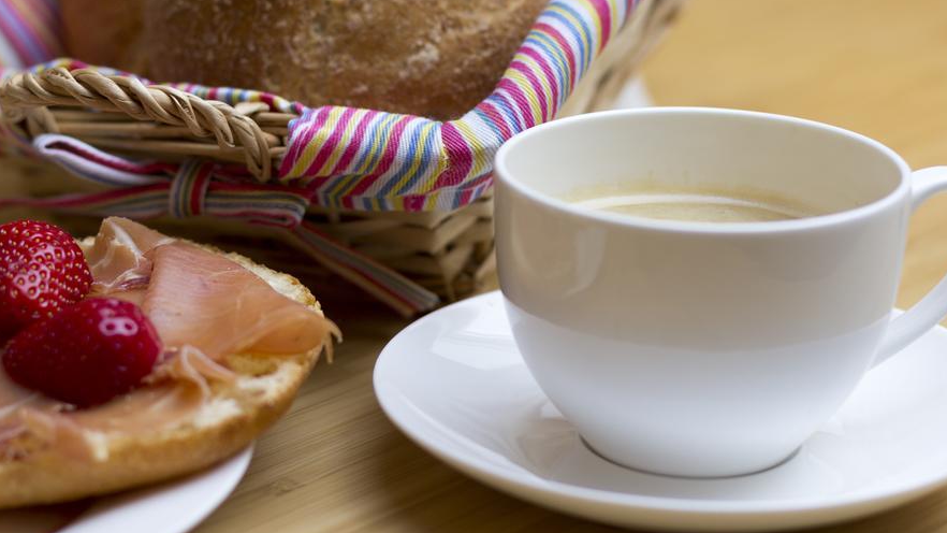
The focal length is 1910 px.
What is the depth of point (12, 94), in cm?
48.4
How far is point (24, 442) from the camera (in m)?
0.400
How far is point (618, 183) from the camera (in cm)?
44.9
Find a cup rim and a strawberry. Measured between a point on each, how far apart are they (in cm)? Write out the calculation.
Cup rim: pixel (701, 228), depth ≈ 38.3 cm
Strawberry: pixel (85, 351), depth ≈ 40.4 cm
Offset across the image ≈ 13.0 cm
Depth offset = 40.4 − 38.3 = 2.1 cm
Distance = √(offset across the image² + depth offset²) = √(13.0² + 2.1²) = 13.2 cm
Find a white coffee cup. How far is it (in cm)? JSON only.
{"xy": [715, 288], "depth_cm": 38.5}
